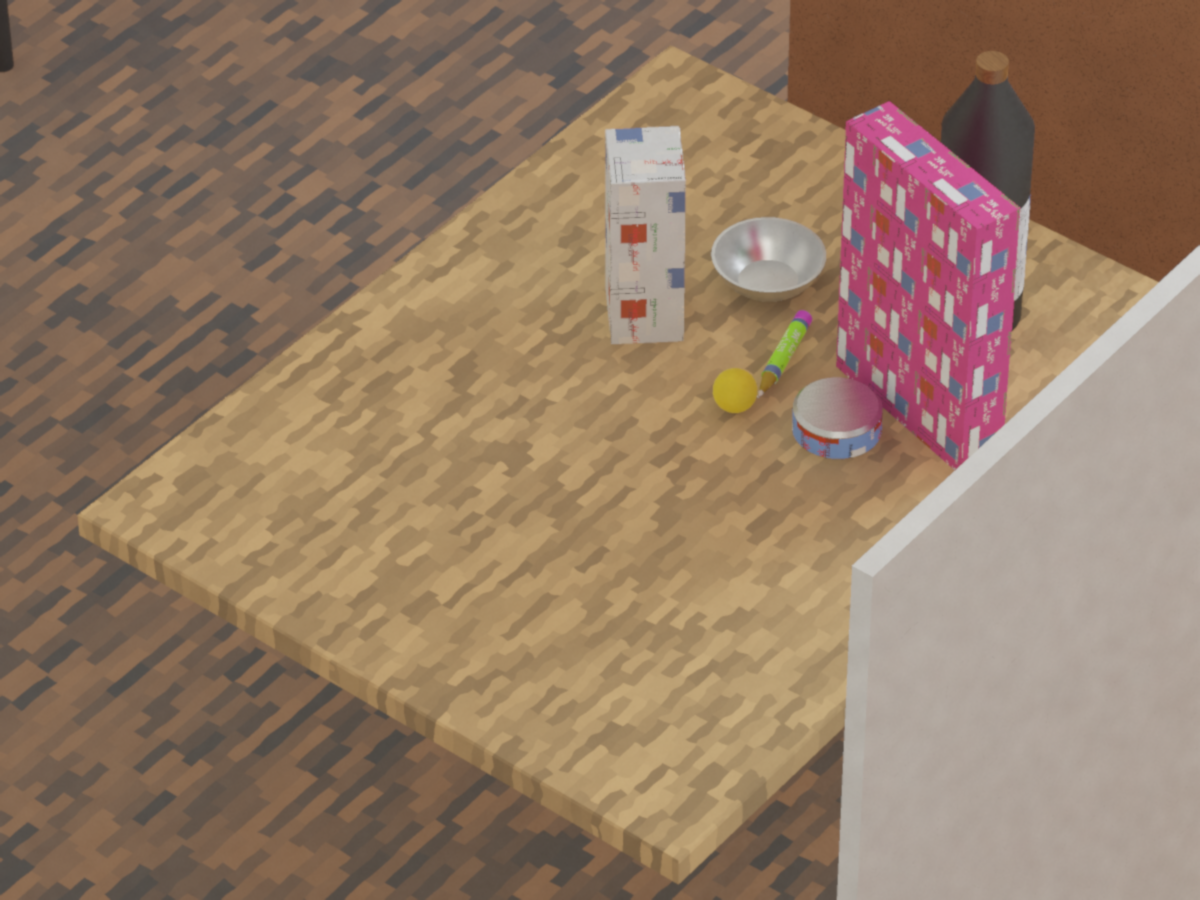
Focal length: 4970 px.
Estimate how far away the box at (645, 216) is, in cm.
504.0
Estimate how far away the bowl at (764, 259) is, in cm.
483.8
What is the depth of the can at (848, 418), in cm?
469.1
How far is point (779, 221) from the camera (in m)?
4.891
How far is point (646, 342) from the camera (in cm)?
481.1
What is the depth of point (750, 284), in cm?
486.9
